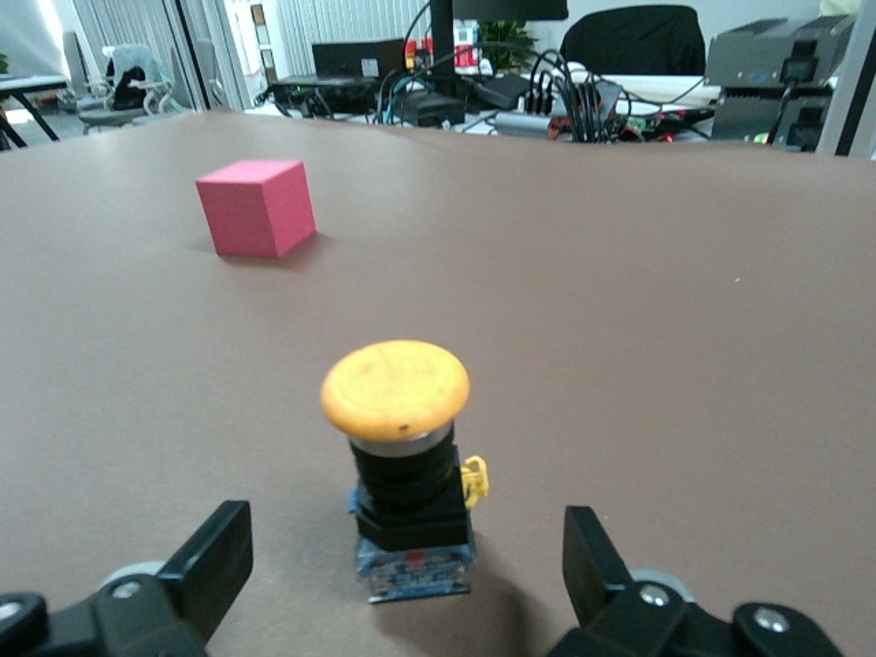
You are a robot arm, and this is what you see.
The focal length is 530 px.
1. what is distance of the red cube to the camera
Reply in plain English.
Its depth is about 38.6cm.
2. left or right for the red cube
Reply in plain English.
I'm going with left.
